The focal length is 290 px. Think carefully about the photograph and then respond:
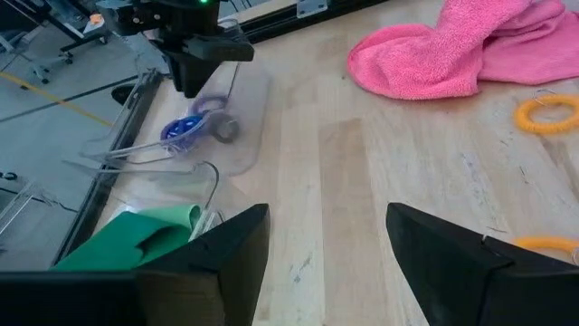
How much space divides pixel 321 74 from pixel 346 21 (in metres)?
0.11

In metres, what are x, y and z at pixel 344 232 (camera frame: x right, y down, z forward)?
(0.047, 0.061, 0.267)

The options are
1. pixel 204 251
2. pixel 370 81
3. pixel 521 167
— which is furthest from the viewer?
pixel 370 81

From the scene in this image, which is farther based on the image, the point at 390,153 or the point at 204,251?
the point at 390,153

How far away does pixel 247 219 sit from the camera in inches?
3.42

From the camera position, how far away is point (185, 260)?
62mm

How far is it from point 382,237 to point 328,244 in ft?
0.16

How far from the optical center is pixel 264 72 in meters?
0.44

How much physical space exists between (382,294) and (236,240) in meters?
0.19

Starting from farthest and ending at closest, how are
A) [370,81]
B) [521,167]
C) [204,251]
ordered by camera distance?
1. [370,81]
2. [521,167]
3. [204,251]

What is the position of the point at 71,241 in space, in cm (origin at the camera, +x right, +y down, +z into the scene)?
(-29.7, 10.2, 39.0)

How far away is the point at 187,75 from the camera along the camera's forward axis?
0.30 m

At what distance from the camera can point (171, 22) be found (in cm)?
27.3

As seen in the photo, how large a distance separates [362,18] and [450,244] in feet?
1.40

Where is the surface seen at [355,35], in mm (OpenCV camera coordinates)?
(88, -180, 406)

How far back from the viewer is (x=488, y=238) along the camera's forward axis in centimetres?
7.0

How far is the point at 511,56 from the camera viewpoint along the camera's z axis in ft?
0.90

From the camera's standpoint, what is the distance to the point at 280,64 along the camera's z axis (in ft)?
1.44

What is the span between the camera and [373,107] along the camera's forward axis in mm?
331

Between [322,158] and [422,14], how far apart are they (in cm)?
23.9

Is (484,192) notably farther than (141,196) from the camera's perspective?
No

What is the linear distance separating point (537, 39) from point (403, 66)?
12.1 cm

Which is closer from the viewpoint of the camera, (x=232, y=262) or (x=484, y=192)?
(x=232, y=262)
